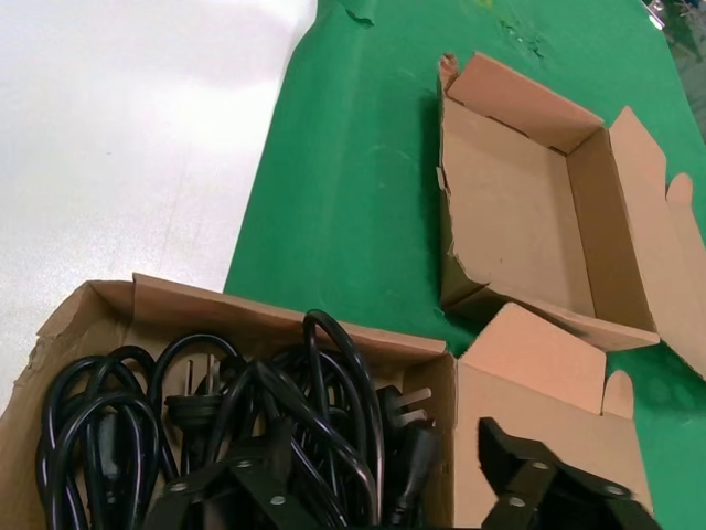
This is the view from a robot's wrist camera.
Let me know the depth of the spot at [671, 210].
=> It's roughly 54.6 cm from the lens.
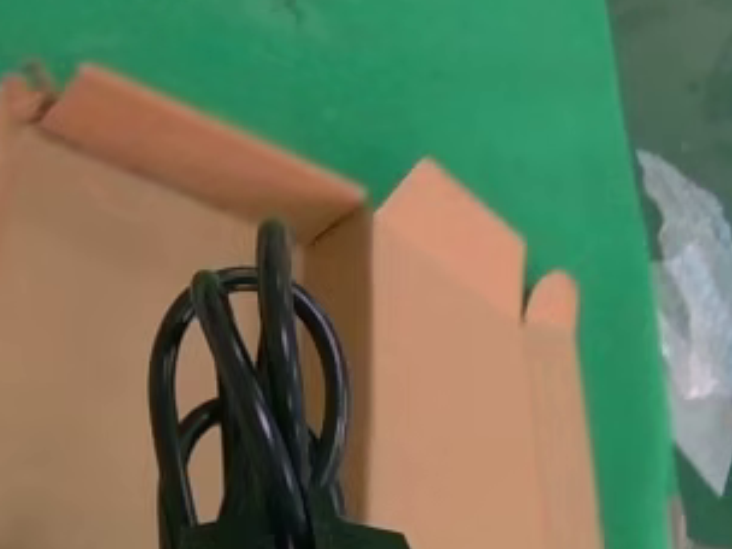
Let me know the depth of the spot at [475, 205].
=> It's roughly 58.9 cm from the lens.
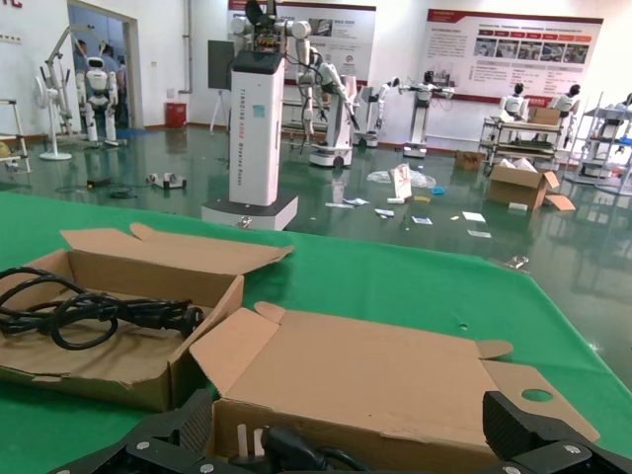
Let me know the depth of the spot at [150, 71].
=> It's roughly 627.2 cm from the lens.
